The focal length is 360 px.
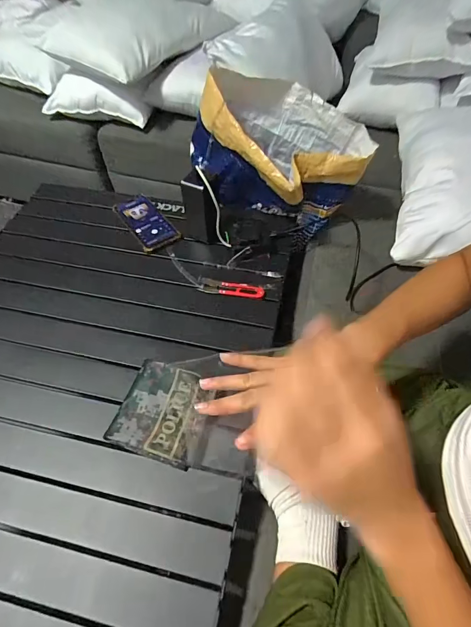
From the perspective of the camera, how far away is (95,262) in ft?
2.210

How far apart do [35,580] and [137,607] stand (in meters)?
0.120

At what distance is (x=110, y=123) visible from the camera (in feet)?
3.504

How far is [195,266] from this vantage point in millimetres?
672

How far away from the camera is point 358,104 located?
0.969 m

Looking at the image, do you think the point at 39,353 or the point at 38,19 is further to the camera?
the point at 38,19

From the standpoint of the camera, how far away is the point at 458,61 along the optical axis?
844 mm

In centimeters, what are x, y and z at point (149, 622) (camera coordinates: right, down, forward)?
(-9.1, 32.6, 37.5)

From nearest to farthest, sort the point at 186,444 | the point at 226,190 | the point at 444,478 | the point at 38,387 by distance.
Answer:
the point at 444,478
the point at 186,444
the point at 38,387
the point at 226,190

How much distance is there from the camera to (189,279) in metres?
0.656

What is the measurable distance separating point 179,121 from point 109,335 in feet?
2.481

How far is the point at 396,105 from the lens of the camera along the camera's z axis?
980mm

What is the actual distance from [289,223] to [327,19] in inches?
28.99

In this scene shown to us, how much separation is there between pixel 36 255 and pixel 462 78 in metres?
1.063

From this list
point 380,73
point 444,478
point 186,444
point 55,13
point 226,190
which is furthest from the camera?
point 55,13

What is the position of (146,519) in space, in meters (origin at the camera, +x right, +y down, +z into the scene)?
(-0.108, 0.252, 0.433)

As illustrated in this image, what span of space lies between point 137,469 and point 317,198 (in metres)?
0.591

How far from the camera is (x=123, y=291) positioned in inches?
25.21

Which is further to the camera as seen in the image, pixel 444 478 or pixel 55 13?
pixel 55 13

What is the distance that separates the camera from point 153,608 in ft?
1.252

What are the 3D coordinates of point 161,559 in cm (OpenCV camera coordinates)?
(-8.5, 28.3, 40.9)

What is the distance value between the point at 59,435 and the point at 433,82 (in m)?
1.151
